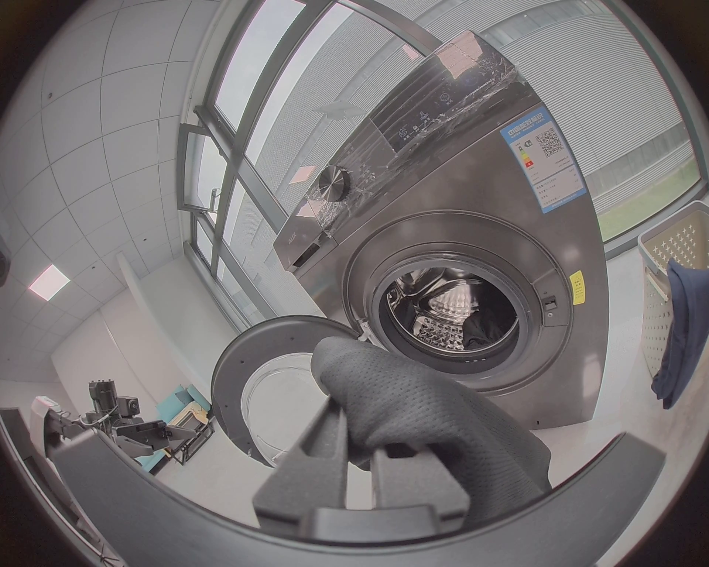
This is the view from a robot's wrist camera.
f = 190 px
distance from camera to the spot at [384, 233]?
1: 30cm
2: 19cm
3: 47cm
1: 30cm
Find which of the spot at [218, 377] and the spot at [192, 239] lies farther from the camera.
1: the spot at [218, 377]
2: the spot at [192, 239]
2: the spot at [192, 239]
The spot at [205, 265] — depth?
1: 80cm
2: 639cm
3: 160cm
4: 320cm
4: 320cm
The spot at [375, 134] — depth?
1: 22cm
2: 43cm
1: 22cm
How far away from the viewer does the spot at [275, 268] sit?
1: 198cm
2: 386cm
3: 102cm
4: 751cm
1: 198cm
